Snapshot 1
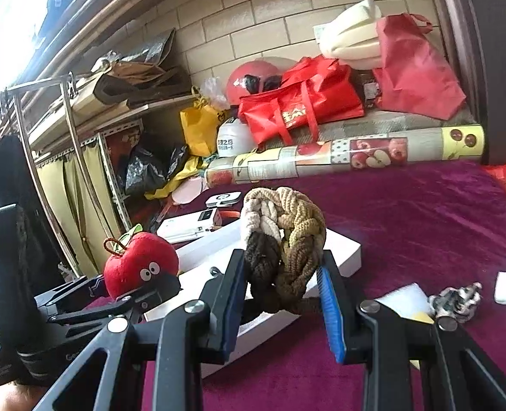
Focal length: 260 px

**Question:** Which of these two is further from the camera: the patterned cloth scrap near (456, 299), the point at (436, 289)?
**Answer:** the point at (436, 289)

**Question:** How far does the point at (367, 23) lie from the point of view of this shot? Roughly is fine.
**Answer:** ~623 millimetres

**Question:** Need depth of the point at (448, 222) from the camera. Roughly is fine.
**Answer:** ~371 millimetres

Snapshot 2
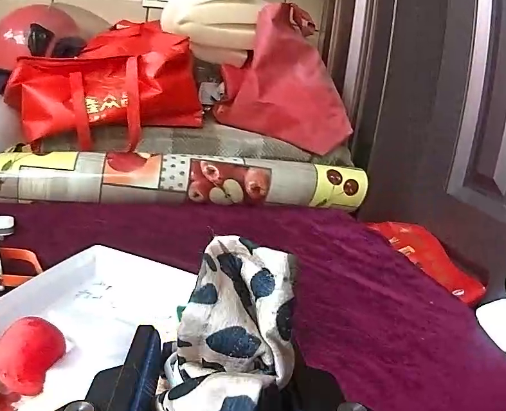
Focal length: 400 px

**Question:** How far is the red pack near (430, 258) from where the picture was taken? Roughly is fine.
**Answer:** ~894 millimetres

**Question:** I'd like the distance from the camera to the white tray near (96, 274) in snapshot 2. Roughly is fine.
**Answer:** ~462 millimetres

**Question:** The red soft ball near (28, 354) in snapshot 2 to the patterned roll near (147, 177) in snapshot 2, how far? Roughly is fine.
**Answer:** ~494 millimetres

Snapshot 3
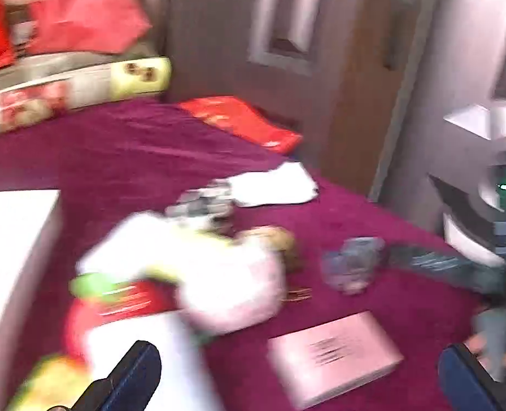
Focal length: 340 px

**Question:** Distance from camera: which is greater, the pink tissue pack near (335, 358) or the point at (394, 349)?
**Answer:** the point at (394, 349)

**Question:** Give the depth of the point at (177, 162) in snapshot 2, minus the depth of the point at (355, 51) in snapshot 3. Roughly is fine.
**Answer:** 222 millimetres

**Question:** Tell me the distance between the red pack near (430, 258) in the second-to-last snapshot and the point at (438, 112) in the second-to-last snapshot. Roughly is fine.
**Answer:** ~385 millimetres

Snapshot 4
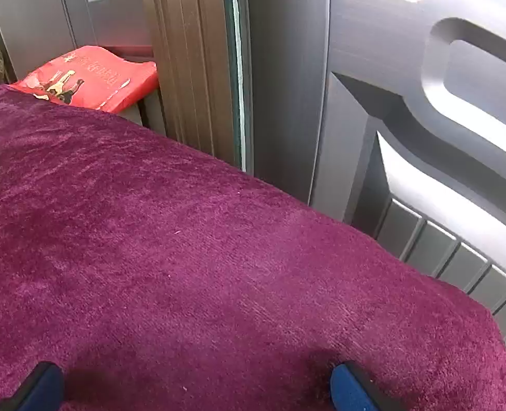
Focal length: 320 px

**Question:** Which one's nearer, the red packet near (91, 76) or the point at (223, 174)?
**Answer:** the point at (223, 174)

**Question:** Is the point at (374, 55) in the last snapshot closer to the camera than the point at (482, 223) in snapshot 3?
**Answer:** yep

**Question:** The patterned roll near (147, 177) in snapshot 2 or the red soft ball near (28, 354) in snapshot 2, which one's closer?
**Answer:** the red soft ball

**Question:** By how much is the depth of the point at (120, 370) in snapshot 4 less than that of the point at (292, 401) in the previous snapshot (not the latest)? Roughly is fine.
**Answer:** 98 millimetres

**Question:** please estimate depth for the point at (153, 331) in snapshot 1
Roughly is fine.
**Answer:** ~74 millimetres

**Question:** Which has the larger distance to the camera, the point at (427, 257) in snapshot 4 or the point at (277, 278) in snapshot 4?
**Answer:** the point at (427, 257) in snapshot 4

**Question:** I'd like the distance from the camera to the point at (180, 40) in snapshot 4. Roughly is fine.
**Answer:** ~317 millimetres

